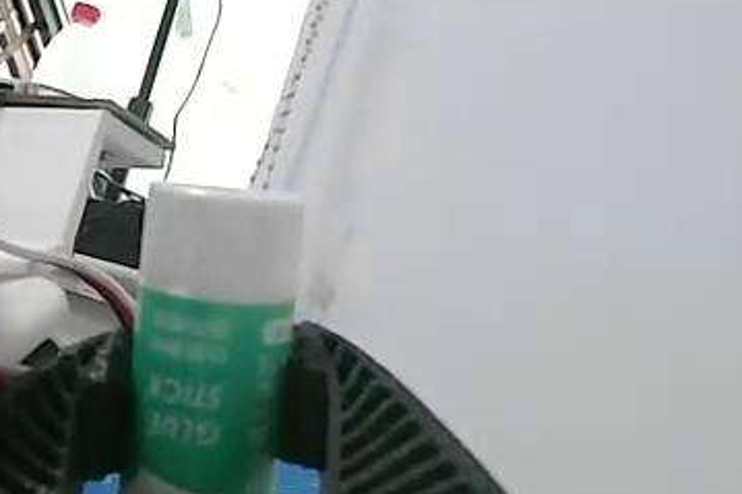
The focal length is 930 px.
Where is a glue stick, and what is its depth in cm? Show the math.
Position in the image: (199, 457)
Endpoints: (135, 423), (275, 436)
Apparent size = sqrt((275 - 135)^2 + (436 - 423)^2) = 141 px
Physical size: about 1.8 cm
Distance from the camera = focal length * physical size / apparent size = 930 * 1.8 / 141 = 11.9 cm
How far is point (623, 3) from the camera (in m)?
0.56
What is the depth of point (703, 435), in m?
0.44
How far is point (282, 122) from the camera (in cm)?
70.1
